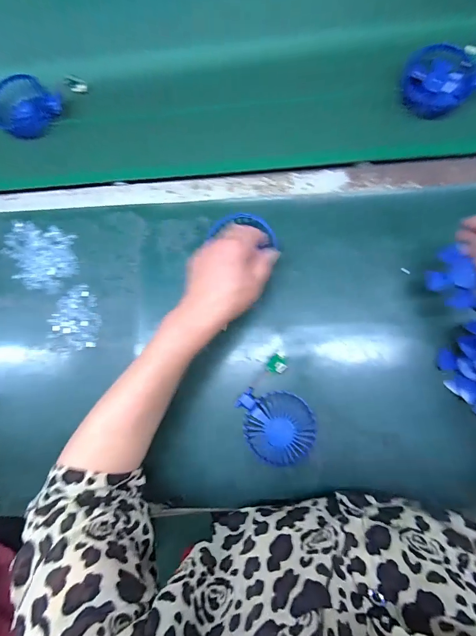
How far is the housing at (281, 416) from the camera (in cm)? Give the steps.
Opposite edges: (255, 377), (297, 463)
Physical size ≈ 11.5 cm
Size in pixels = sqrt((297 - 255)^2 + (463 - 377)^2) = 96 px
Focal length ≈ 320 px
Distance = focal length * physical size / size in pixels = 320 * 11.5 / 96 = 38.3 cm
